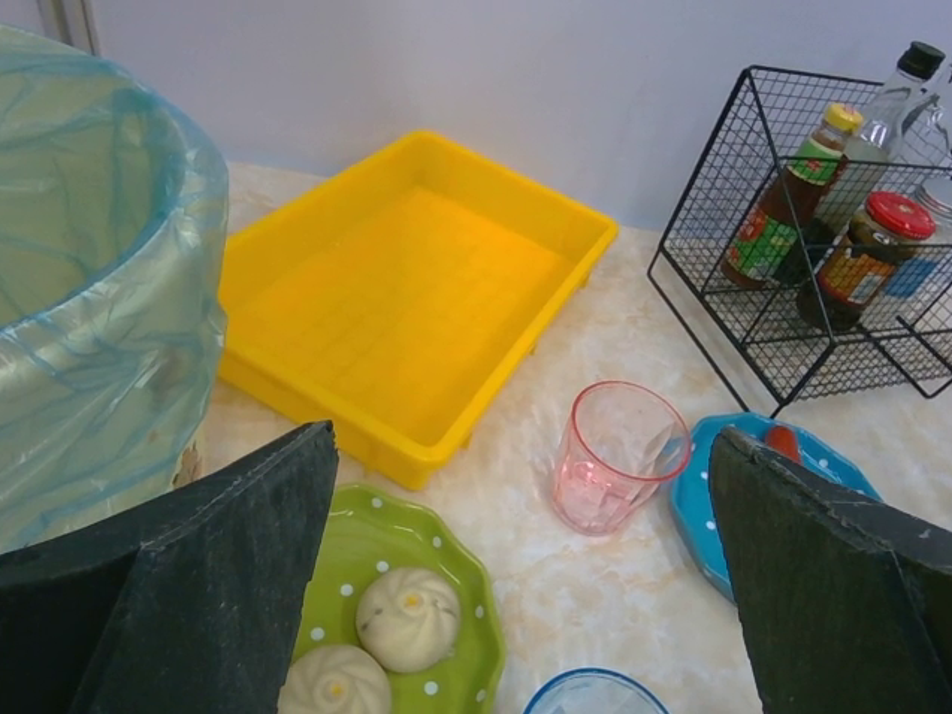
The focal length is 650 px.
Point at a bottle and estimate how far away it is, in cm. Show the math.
Pixel: (783, 208)
Endpoints: (737, 284), (847, 106)
Apparent span = √((847 − 737)² + (284 − 106)²) = 209 px
Real span ≈ 19.1 cm
Distance from the camera = focal length × real span ÷ apparent span = 650 × 19.1 ÷ 209 = 59.4 cm
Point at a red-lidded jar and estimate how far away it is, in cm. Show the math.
Pixel: (889, 227)
Endpoints: (810, 323), (912, 201)
Apparent span = √((912 − 810)² + (323 − 201)²) = 159 px
Real span ≈ 14.5 cm
Distance from the camera = focal length × real span ÷ apparent span = 650 × 14.5 ÷ 159 = 59.3 cm
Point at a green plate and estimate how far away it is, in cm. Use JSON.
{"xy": [384, 534], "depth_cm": 41.9}
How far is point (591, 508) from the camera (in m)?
0.444
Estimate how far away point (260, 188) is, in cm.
66.6
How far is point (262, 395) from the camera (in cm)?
45.9
